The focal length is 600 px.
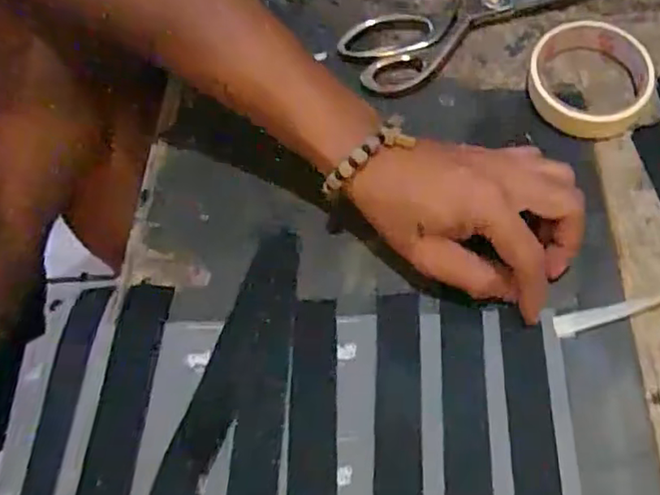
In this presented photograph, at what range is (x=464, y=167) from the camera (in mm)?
327

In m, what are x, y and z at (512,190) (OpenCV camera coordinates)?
(0.102, -0.032, 0.324)

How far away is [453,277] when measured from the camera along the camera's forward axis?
346 mm

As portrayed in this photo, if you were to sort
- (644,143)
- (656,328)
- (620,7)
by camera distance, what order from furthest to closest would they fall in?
(620,7)
(644,143)
(656,328)

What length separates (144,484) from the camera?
0.37 meters

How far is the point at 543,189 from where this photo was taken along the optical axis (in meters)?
0.33

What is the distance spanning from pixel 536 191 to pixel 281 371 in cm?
17.7

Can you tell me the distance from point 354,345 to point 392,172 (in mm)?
103

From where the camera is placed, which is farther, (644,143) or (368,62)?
(368,62)

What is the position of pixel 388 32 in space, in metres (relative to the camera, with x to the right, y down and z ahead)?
(0.043, -0.165, 0.441)

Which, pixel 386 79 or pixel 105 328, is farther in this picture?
pixel 386 79

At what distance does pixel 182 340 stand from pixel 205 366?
2.1 centimetres

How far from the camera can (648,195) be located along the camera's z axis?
37.4 centimetres

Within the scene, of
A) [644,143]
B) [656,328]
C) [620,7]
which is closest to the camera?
[656,328]

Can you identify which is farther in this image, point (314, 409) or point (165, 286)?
point (165, 286)

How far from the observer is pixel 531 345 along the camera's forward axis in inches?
13.91

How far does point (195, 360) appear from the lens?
1.246ft

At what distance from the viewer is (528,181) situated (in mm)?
329

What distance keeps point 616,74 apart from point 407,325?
244 millimetres

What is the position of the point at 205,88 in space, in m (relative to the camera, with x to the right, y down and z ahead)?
(-0.065, -0.088, 0.342)

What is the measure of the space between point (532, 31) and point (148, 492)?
1.261 ft

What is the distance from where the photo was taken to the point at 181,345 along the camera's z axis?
383 mm

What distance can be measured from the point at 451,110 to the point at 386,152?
10.3 centimetres
